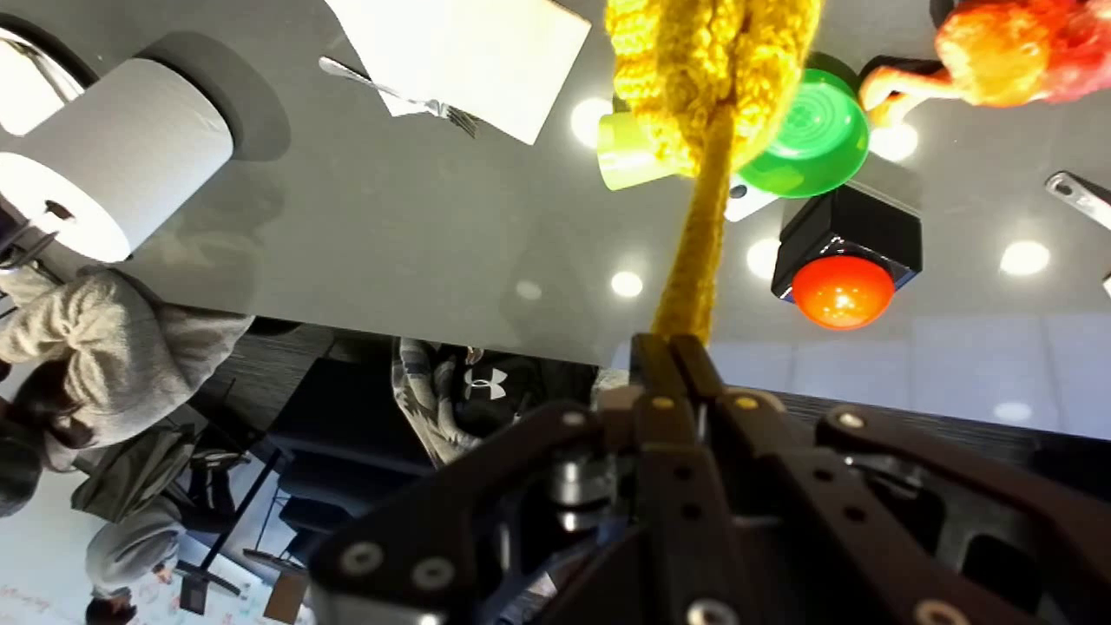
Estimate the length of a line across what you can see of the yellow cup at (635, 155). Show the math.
Actual size ~ 7.0 cm
Endpoints: (624, 112), (643, 183)
Size in the image = sqrt((643 - 624)**2 + (183 - 112)**2) = 73 px
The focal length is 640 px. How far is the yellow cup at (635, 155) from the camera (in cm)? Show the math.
Depth = focal length * actual size / size in the image = 640 * 7.0 / 73 = 61.4 cm
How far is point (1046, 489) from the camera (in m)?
0.10
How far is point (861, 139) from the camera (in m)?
0.55
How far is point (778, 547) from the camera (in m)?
0.09
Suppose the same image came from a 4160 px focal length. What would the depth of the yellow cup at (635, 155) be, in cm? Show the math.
Depth = focal length * actual size / size in the image = 4160 * 7.0 / 73 = 398.9 cm
